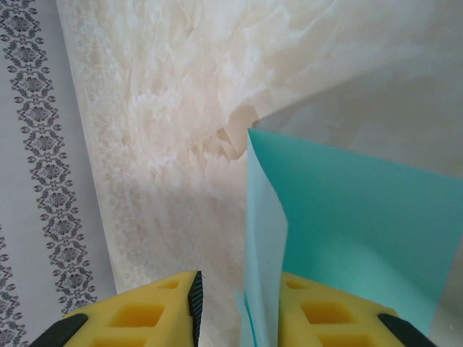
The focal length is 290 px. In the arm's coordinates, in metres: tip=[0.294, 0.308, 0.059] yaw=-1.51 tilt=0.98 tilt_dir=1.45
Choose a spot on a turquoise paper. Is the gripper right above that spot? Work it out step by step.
Turquoise paper: at (375, 228)
Spot straight below the gripper: (327, 241)
Offset right in the image ≈ 0.019 m
Offset up in the image ≈ 0.014 m
Image right, in the arm's axes = (cos(yaw), sin(yaw)) = (cos(-1.51), sin(-1.51)) = (0.061, -0.998)
Image up, in the arm's axes = (-sin(yaw), cos(yaw)) = (0.998, 0.061)
Move = offset right × image right + offset up × image up = 0.019 × (0.061, -0.998) + 0.014 × (0.998, 0.061) = (0.015, -0.018) m
Target = tip + move = (0.294, 0.308) + (0.015, -0.018) = (0.309, 0.290) m
Distance to move = √(0.015² + (-0.018)²) = 0.023 m
Lined up (within 0.02 m)? 0.023 ≥ 0.02, so no
